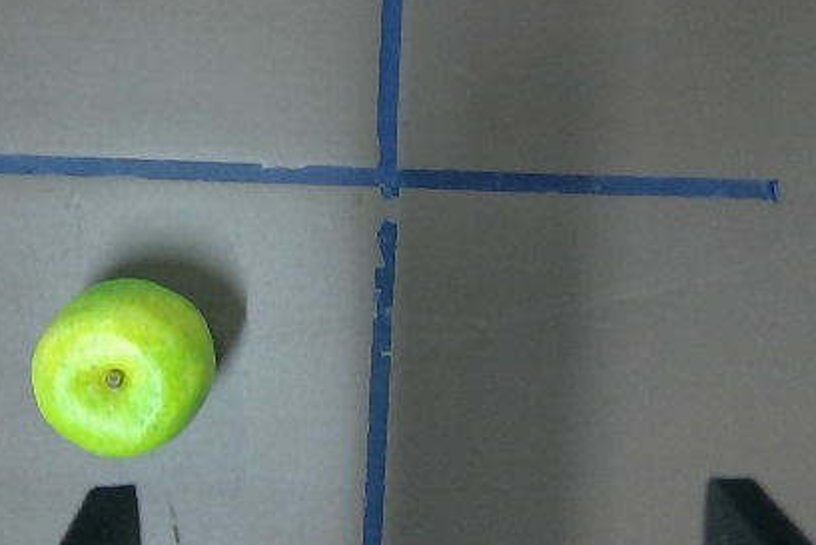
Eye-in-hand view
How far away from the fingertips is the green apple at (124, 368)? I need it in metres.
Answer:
Measured from the fingertips, the green apple at (124, 368) is 0.272 m away.
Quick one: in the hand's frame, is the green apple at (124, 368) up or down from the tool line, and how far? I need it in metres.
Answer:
The up/down offset of the green apple at (124, 368) from the tool axis, in the gripper's frame, is 0.058 m down.
